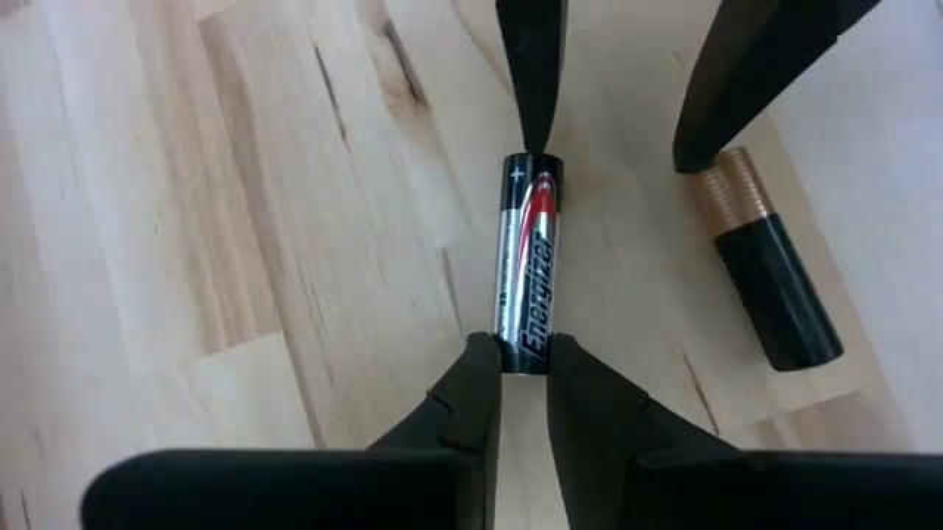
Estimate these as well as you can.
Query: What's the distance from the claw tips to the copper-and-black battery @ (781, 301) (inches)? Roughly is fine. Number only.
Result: 2
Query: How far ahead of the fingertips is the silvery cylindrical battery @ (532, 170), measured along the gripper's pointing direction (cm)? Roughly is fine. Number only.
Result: 1
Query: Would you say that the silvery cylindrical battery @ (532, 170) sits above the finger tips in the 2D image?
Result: yes
